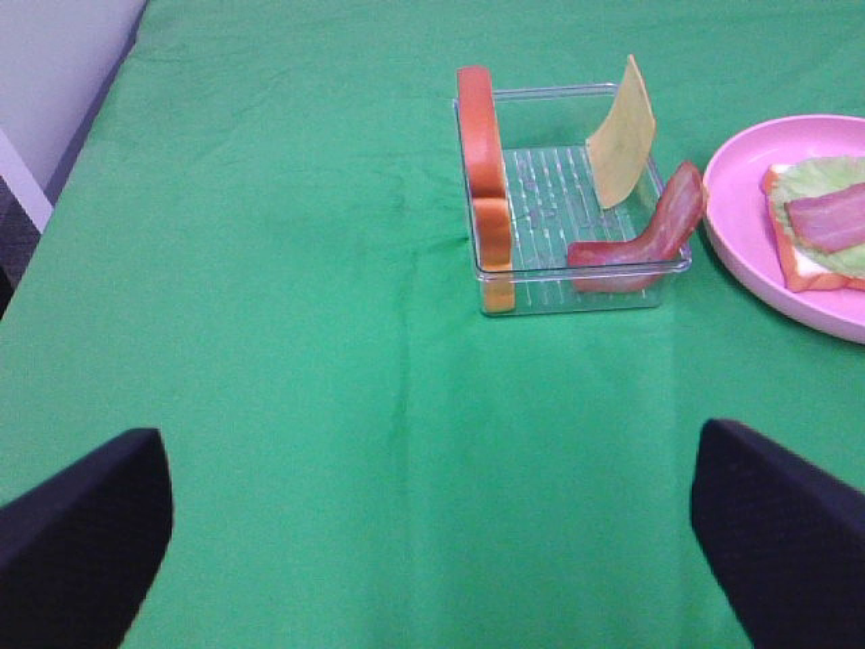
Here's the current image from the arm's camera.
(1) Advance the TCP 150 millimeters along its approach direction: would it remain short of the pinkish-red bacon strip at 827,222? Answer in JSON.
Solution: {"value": true}
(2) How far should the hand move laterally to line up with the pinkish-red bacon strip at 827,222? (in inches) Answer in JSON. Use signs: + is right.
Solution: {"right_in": 10.5}
